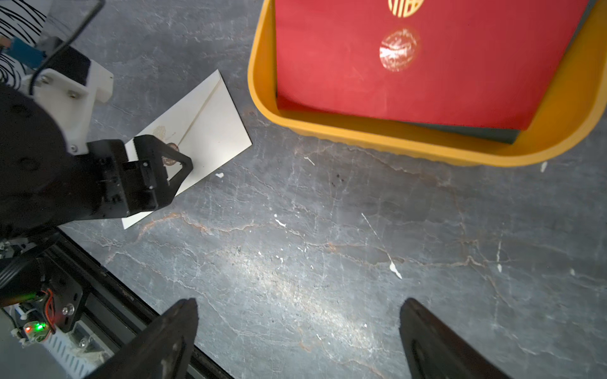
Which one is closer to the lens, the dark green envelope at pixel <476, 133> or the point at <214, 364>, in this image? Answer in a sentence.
The nearer to the camera, of the dark green envelope at pixel <476, 133> and the point at <214, 364>, is the dark green envelope at pixel <476, 133>.

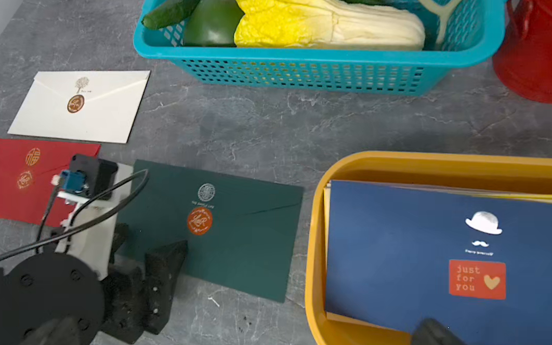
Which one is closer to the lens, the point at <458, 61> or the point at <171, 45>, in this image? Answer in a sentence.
The nearer to the camera, of the point at <458, 61> and the point at <171, 45>, is the point at <458, 61>.

